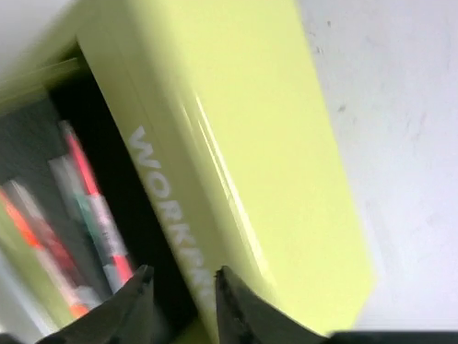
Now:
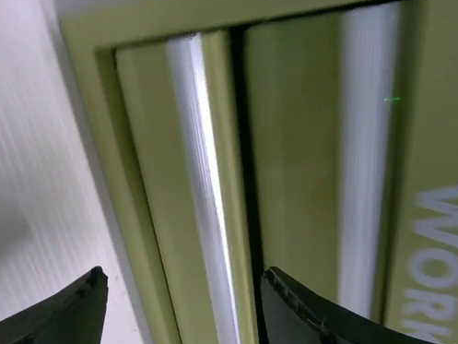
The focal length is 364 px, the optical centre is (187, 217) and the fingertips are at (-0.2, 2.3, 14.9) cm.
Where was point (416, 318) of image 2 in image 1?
[171, 222]
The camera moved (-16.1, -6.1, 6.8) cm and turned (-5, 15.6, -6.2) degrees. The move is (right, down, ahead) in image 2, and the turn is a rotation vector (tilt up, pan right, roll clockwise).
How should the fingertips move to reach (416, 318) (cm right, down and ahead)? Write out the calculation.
Same point in image 1: (171, 222)
Lens distortion: small
Corrected for the turn = (171, 222) rotated by (5, -15.6, 6.2) degrees = (69, 182)
Parallax in x = 69 - 416 = -347 px
Pixels from centre = 69 - 187 = -118 px
Depth = (focal length * move right - pixels from centre * move ahead) / parallax = (364 * (-16.1) - (-118) * 6.8) / (-347) = (-5860.4 - (-802.4)) / (-347) = -5058 / (-347) = 14.6 cm
Right of the camera = (x - centre x) * depth / focal length = (416 - 187) * 14.6 / 364 = 9.2 cm
Down from the camera = (y - centre y) * depth / focal length = (318 - 217) * 14.6 / 364 = 4.1 cm
Offset = (right, down, depth) - fingertips = (9.2, 4.1, 14.6) - (-0.2, 2.3, 14.9) = (9.4, 1.8, -0.3) cm
Is that point where the fingertips would close? no
